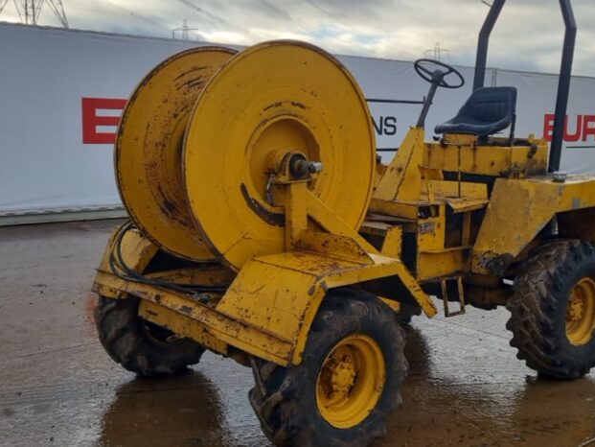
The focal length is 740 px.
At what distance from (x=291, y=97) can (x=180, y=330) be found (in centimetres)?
129

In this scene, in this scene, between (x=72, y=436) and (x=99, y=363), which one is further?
(x=99, y=363)

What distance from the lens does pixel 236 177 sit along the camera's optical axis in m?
3.54

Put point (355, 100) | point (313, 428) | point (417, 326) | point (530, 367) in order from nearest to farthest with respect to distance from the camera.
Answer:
1. point (313, 428)
2. point (355, 100)
3. point (530, 367)
4. point (417, 326)

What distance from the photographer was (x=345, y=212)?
407 cm

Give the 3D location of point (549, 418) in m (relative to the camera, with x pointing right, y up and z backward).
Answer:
(1.40, -1.08, -4.13)

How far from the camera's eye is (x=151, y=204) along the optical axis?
389 cm

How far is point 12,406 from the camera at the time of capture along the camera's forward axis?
412cm

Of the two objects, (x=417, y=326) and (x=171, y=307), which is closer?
(x=171, y=307)

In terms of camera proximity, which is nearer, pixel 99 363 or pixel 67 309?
pixel 99 363

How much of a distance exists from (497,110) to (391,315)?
2112 mm

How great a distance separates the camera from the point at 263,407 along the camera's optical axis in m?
3.21

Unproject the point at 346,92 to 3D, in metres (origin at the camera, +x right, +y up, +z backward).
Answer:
(0.26, 0.69, -3.91)

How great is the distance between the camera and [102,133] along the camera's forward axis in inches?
417

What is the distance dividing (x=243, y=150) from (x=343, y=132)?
66cm

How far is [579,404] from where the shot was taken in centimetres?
433

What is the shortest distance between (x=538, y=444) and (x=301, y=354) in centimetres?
147

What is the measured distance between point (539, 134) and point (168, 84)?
13961 mm

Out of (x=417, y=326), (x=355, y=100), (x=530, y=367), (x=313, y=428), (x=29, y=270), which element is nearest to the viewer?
(x=313, y=428)

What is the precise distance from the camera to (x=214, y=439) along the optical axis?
12.3 feet

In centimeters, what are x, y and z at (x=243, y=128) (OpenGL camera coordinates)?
(-26, 45, -353)

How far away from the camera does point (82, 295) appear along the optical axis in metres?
6.56

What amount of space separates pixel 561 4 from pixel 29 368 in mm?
4258
